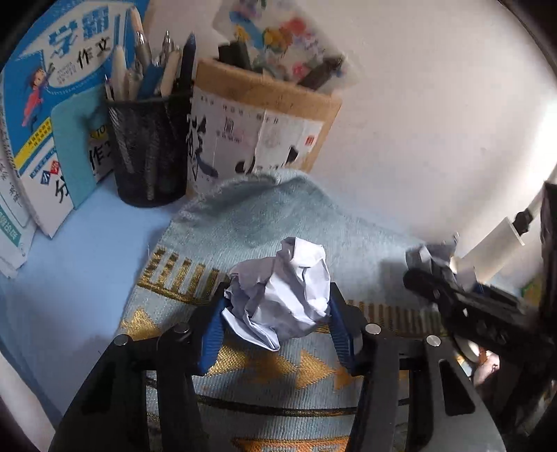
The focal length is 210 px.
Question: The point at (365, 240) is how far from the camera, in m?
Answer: 0.206 m.

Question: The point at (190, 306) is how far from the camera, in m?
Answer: 0.120 m.

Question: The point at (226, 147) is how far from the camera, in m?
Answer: 0.107 m.

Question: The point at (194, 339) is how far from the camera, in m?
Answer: 0.070 m.

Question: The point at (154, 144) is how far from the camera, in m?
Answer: 0.131 m.

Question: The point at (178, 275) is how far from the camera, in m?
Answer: 0.129 m.

